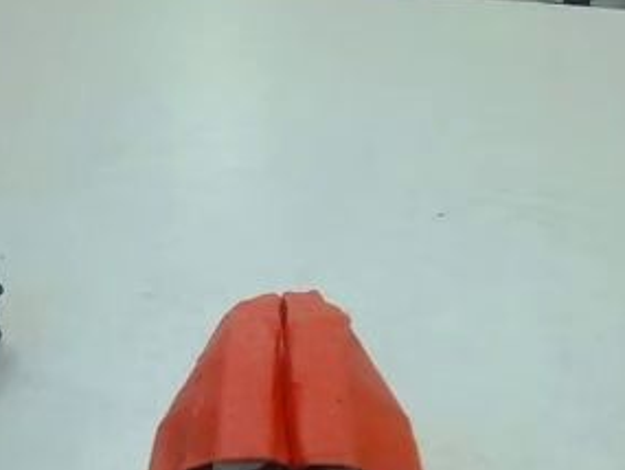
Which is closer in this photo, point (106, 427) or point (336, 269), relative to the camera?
point (106, 427)

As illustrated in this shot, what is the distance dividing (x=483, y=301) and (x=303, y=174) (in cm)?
11.1

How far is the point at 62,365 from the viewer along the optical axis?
178 millimetres

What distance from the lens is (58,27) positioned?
1.604ft

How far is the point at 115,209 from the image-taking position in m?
0.261

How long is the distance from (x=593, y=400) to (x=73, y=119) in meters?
0.279

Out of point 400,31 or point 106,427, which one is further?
point 400,31

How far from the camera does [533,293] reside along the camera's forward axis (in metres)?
0.217

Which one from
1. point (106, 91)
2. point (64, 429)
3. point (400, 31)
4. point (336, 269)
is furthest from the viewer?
point (400, 31)

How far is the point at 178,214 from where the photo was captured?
25.8 centimetres

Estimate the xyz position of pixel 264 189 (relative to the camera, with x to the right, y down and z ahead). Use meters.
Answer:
(-0.020, -0.018, 0.279)

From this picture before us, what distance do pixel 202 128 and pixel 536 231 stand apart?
0.167 metres

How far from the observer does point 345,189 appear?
0.280 metres

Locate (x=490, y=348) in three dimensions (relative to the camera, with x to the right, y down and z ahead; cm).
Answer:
(5.1, 3.3, 19.0)

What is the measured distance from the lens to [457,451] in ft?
0.503

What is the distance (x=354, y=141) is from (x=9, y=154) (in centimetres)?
15.9

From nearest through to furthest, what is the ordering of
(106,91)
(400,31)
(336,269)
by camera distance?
(336,269)
(106,91)
(400,31)

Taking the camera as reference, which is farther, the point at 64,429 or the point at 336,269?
the point at 336,269

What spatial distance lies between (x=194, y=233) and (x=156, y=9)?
0.350 m

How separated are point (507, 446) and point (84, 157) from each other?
0.751 ft

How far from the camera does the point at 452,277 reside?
223mm

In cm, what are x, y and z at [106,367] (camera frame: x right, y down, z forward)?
(-5.8, 3.7, 17.8)

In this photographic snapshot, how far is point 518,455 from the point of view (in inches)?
6.01
